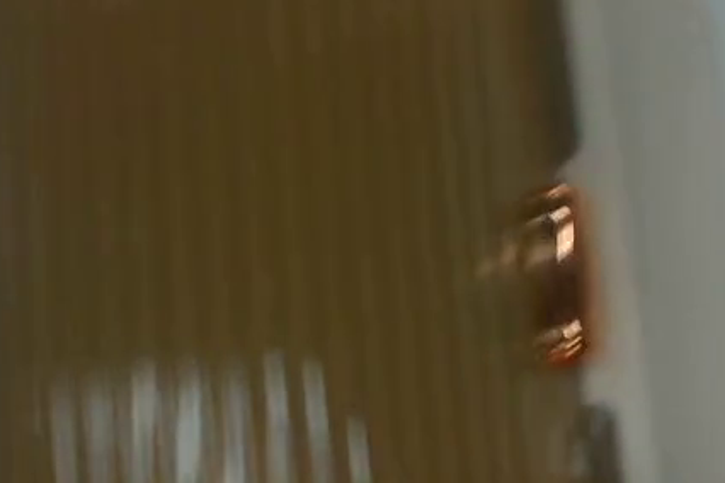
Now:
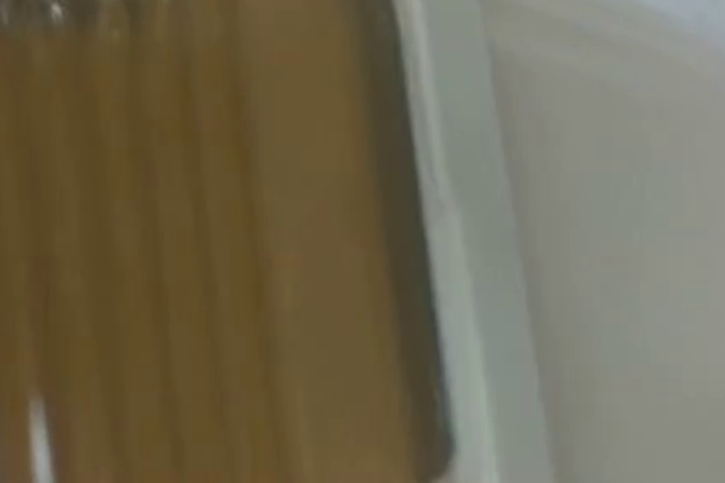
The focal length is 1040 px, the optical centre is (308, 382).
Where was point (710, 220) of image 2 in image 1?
[679, 81]
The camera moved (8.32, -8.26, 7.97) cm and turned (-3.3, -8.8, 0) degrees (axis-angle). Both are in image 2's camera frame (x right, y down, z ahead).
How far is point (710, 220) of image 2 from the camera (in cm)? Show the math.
Same point in image 1: (679, 81)
Lens distortion: small
Without the rotation = (679, 81) rotated by (3.3, 8.8, 0) degrees = (881, -10)
Shift in y = -10 - 220 = -230 px
Pixels from centre = -10 - 382 = -392 px
Depth = (focal length · move down - pixels from centre · move ahead) / shift = (1040 · (-8.26) - (-392) · 7.97) / (-230) = (-8590.4 - (-3124.24)) / (-230) = -5466.16 / (-230) = 23.8 cm
